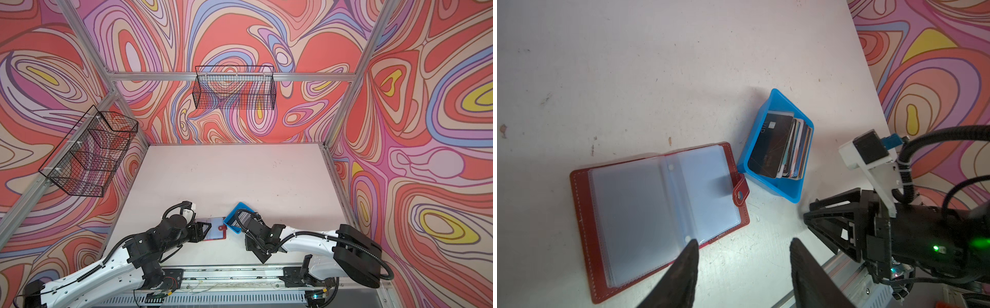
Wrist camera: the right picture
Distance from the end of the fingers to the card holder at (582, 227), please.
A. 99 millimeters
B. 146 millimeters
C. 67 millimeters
B
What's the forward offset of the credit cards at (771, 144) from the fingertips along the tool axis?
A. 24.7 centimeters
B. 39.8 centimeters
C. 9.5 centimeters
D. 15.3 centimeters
D
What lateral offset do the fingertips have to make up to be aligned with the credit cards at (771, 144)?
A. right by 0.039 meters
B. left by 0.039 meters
A
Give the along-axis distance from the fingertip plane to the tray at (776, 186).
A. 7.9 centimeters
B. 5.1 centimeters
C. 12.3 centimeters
C
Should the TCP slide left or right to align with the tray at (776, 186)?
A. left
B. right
B
